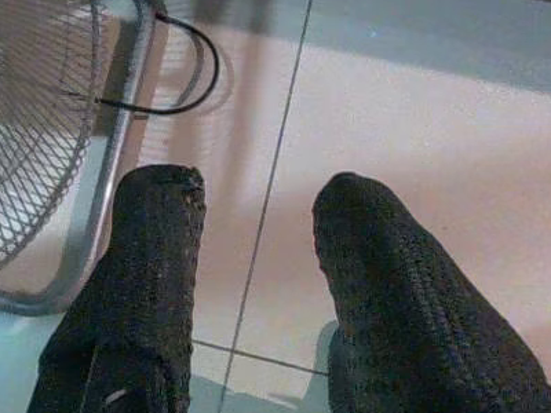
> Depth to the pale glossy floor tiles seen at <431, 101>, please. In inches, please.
27.2 in
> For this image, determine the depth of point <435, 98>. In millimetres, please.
690 mm
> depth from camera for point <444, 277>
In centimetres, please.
7.3 cm
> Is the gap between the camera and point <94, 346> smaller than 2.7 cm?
no
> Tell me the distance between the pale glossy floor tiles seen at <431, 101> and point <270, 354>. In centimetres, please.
35.5 cm
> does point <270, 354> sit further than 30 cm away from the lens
yes
